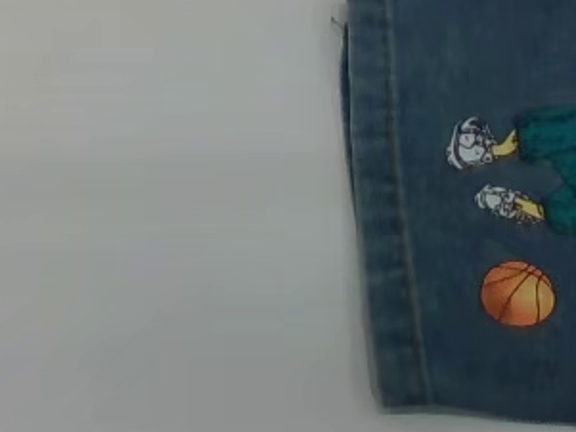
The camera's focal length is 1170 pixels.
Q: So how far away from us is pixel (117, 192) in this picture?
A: 18.9 inches
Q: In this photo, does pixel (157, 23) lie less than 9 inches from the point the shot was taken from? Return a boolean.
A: False
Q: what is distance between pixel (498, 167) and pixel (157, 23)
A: 6.6 inches
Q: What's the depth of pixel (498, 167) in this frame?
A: 18.2 inches
